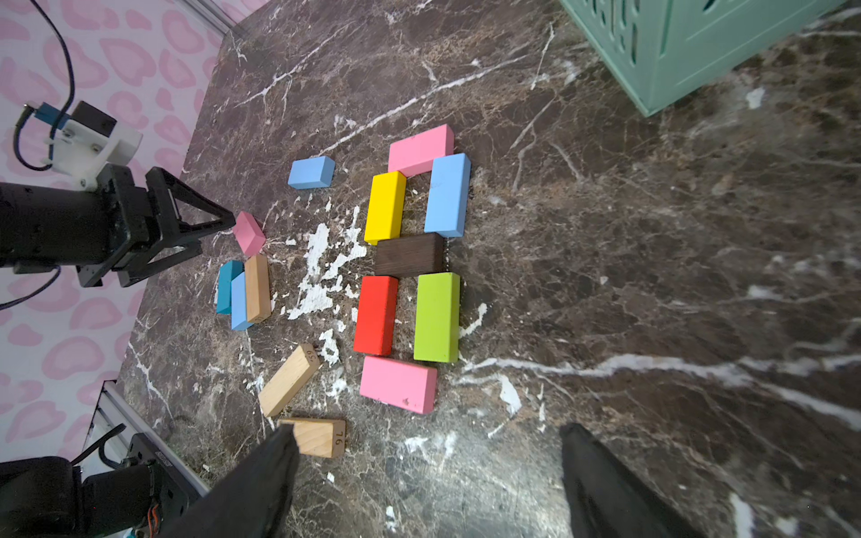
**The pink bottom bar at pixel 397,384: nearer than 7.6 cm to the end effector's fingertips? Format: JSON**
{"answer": false}

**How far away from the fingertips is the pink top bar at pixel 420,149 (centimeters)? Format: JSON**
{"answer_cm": 22.5}

